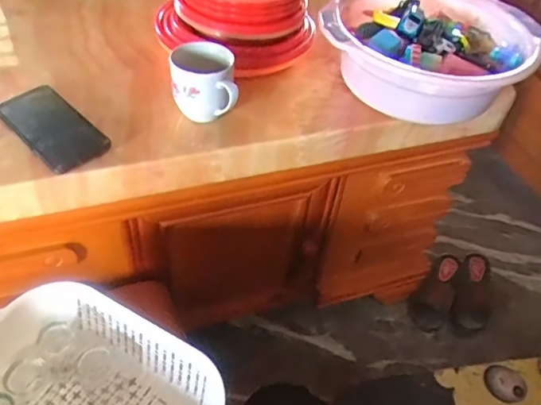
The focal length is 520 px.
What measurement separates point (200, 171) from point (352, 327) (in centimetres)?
57.8

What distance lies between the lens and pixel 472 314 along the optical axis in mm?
1112

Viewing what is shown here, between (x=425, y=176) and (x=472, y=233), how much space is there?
47.3 centimetres

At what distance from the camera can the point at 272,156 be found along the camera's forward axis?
678mm

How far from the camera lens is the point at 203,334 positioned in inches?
42.61

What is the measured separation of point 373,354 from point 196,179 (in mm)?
606

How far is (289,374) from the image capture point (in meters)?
1.07

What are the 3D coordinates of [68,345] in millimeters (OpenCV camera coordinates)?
(-234, 165, 596)

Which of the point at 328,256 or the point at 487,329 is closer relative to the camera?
the point at 328,256

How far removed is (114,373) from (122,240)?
0.18 m

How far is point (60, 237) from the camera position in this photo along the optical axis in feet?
2.31

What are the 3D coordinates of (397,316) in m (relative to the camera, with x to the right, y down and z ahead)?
(0.273, 0.245, 1.108)

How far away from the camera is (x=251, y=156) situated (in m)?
0.66

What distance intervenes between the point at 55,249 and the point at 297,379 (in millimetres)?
582

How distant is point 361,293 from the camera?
1.05 metres

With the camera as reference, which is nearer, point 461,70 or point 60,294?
point 60,294

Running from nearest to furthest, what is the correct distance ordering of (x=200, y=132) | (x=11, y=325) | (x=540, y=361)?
(x=11, y=325)
(x=200, y=132)
(x=540, y=361)

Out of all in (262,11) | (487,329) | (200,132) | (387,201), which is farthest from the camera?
(487,329)

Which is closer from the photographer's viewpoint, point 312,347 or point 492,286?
point 312,347

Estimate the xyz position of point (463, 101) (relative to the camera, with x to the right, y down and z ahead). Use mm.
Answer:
(253, -133, 677)

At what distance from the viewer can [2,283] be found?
2.349 ft

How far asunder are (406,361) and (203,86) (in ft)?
2.37

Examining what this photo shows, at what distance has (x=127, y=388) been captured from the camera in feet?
2.11
